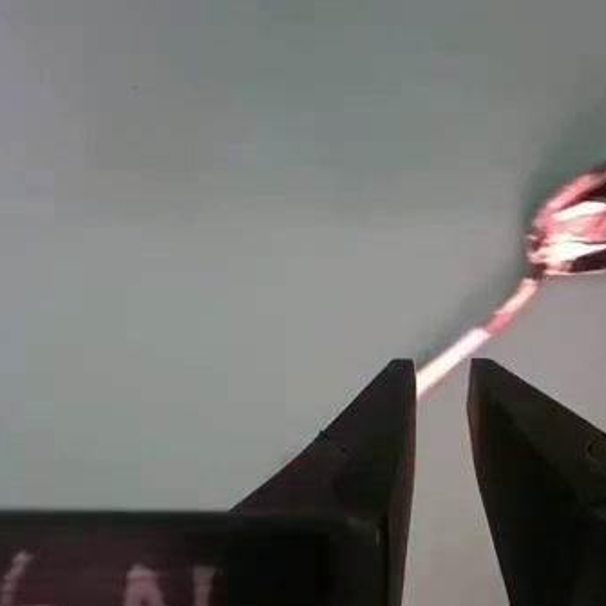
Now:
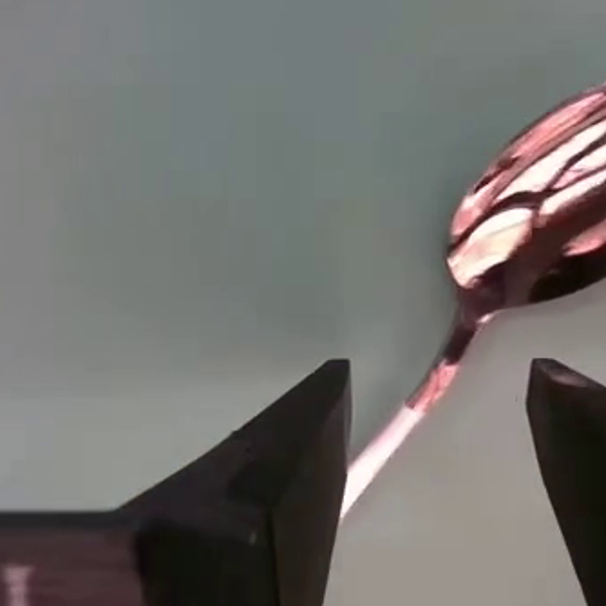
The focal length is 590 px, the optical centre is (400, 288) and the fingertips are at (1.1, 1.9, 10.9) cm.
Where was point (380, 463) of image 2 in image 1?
[448, 361]
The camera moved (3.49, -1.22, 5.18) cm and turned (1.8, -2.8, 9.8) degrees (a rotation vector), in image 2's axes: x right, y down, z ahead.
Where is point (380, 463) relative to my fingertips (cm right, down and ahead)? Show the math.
In image 1: (448, 361)
Lens distortion: small
Without the rotation = (448, 361) rotated by (-1.8, 2.8, -9.8) degrees = (491, 368)
Shift in x = 491 - 380 = 111 px
Pixels from centre = 491 - 400 = 91 px
Depth = (focal length * move right - pixels from centre * move ahead) / shift = (590 * 3.49 - 91 * 5.18) / 111 = (2059.1 - 471.38) / 111 = 1587.72 / 111 = 14.3 cm
Right of the camera = (x - centre x) * depth / focal length = (380 - 400) * 14.3 / 590 = -0.5 cm
Down from the camera = (y - centre y) * depth / focal length = (463 - 288) * 14.3 / 590 = 4.2 cm
Offset = (right, down, depth) - fingertips = (-0.5, 4.2, 14.3) - (1.1, 1.9, 10.9) = (-1.6, 2.3, 3.4) cm
If I closed now, would that point be between the fingertips? no
